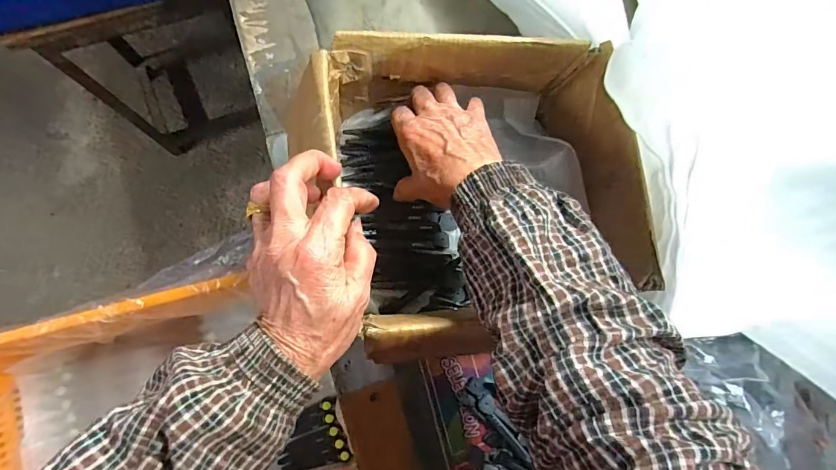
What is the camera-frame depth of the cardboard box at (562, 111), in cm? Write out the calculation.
Opposite edges: (289, 154), (640, 154)
True size across the line of sight: about 30.3 cm
Apparent size = 640 - 289 = 351 px
Focal length: about 400 px
Depth = focal length * true size / apparent size = 400 * 30.3 / 351 = 34.5 cm
